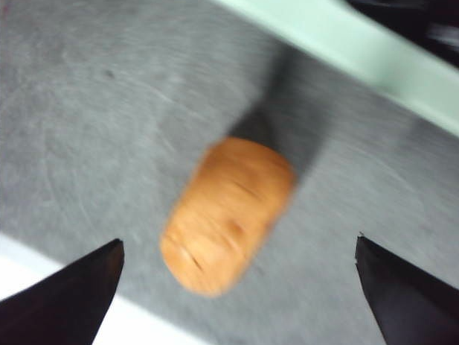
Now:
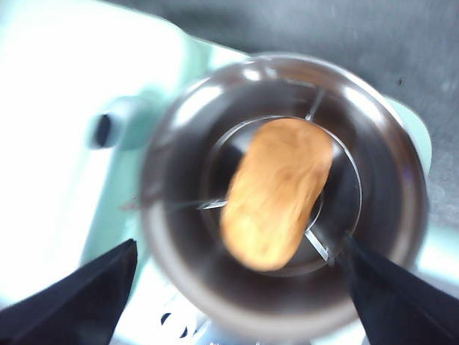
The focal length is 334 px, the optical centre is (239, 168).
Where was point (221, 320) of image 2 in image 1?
out of view
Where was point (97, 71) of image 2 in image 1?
out of view
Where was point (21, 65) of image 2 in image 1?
out of view
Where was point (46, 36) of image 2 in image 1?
out of view
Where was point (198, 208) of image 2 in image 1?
out of view
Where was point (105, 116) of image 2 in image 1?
out of view
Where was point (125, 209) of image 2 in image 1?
out of view
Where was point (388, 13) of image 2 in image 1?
out of view
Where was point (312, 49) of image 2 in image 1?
out of view
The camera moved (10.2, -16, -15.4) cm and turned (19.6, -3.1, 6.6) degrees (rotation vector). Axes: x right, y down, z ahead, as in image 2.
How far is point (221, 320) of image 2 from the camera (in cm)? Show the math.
Same point in image 1: out of view, so can't triangulate
Depth by eye ~ 18.8 cm
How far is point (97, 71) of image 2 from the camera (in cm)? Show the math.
Same point in image 1: out of view, so can't triangulate
Depth by eye ~ 24.8 cm
